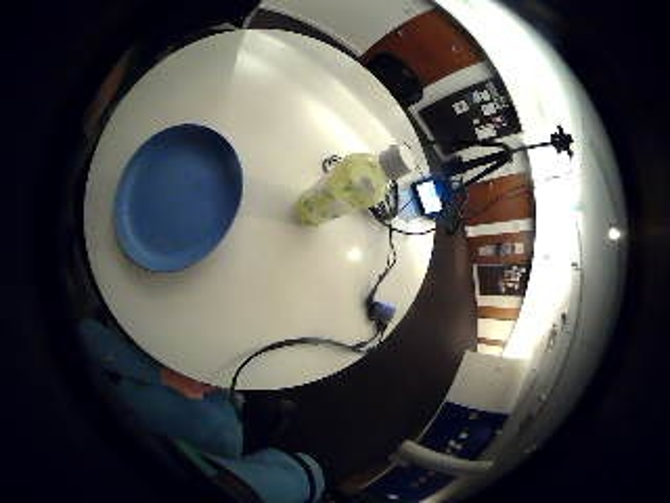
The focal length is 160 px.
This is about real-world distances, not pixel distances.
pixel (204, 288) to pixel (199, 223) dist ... 0.09 metres
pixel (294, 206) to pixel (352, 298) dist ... 0.23 metres
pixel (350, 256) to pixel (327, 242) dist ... 0.07 metres
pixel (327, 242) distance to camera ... 0.31 metres
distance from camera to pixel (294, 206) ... 0.28 metres
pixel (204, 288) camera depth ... 0.18 metres
